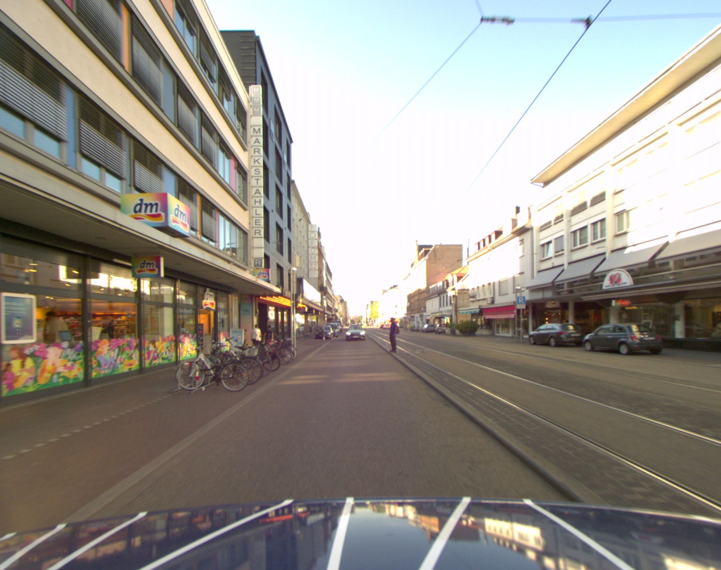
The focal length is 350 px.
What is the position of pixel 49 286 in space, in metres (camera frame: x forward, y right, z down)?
(10.81, -9.96, 0.07)

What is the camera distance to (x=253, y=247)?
22.5 m

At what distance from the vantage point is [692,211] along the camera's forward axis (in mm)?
18520

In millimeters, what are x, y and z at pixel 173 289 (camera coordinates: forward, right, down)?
(12175, -6696, 183)

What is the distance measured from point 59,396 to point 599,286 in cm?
2897

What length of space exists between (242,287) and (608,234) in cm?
2313

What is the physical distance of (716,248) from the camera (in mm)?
15658

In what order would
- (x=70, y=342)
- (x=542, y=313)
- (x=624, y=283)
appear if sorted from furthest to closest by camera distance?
(x=542, y=313), (x=624, y=283), (x=70, y=342)

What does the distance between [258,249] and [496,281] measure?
29.4 m

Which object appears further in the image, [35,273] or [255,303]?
[255,303]

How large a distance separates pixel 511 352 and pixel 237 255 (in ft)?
52.9

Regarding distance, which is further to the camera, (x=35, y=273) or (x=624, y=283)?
(x=624, y=283)

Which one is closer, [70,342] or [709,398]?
[709,398]

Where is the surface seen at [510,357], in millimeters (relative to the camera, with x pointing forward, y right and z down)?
(15096, 6580, 3238)

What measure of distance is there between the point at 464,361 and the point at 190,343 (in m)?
10.8

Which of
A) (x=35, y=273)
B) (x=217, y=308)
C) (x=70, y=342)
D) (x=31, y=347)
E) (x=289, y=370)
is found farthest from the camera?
(x=217, y=308)

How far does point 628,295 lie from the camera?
19.6 metres

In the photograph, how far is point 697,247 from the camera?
55.4 ft

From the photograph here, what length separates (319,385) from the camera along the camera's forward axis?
9328 mm

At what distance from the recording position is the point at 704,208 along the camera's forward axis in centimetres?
1764

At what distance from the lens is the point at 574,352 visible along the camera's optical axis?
19.3 meters

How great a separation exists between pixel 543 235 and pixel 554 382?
2664 cm

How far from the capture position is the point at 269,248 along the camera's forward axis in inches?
1008
